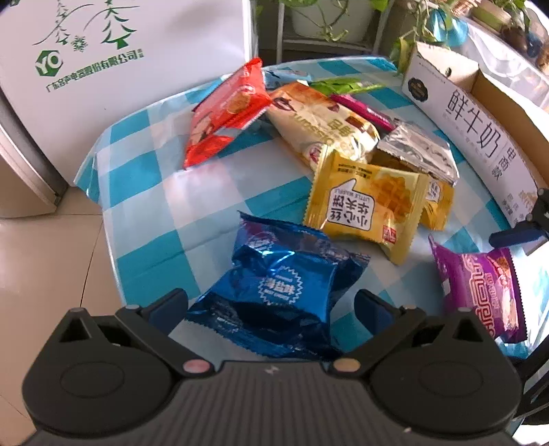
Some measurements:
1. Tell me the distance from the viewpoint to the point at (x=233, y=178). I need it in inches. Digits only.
8.3
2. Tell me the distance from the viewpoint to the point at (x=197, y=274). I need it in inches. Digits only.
6.6
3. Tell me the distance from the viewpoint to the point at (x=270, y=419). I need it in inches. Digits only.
1.6
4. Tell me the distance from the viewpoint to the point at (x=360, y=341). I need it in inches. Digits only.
5.8
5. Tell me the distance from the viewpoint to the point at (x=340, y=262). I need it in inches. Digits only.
4.7
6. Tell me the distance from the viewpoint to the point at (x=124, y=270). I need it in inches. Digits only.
6.7
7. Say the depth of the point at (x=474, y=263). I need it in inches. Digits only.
5.6
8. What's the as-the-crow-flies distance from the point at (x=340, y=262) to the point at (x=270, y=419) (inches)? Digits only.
3.5
